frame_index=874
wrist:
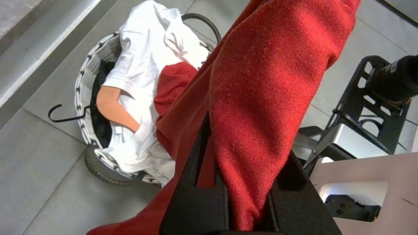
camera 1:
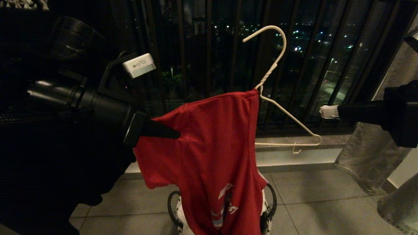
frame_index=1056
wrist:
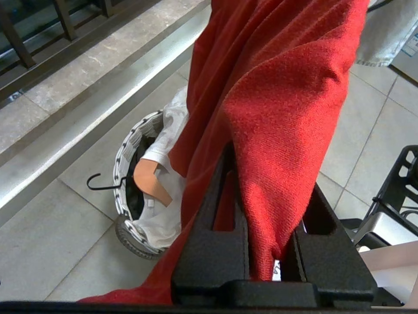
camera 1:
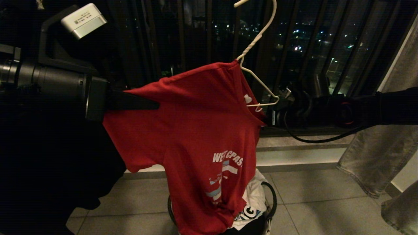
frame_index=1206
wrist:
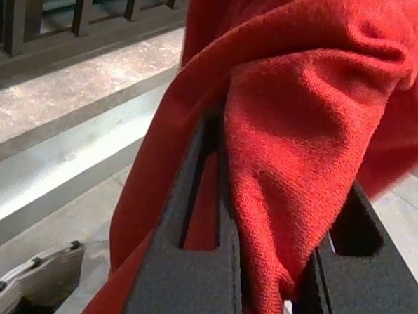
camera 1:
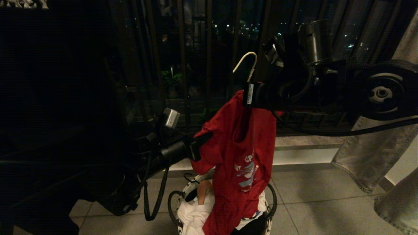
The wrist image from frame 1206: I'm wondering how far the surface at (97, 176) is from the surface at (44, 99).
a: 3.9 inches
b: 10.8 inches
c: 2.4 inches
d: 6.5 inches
b
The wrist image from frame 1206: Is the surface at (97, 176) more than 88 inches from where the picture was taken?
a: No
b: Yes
a
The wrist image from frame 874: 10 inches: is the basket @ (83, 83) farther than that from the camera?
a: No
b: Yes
b
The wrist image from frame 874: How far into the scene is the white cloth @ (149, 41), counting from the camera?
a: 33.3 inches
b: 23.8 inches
b
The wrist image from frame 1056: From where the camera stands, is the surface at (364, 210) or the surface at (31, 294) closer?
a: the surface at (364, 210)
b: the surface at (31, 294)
b
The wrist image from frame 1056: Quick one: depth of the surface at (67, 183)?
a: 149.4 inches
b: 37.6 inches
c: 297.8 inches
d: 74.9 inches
b
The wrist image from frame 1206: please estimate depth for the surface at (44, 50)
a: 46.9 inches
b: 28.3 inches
b
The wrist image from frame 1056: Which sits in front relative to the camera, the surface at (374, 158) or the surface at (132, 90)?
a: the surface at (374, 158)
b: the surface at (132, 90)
b
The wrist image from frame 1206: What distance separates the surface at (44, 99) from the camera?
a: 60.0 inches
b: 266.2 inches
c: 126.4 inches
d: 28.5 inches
d
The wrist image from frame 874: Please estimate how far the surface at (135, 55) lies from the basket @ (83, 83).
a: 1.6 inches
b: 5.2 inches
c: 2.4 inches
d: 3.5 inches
b
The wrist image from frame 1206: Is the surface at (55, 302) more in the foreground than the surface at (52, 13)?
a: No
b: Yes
b
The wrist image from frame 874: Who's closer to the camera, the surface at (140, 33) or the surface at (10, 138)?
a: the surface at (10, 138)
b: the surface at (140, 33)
b
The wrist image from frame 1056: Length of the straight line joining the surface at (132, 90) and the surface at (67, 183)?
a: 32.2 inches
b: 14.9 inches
b
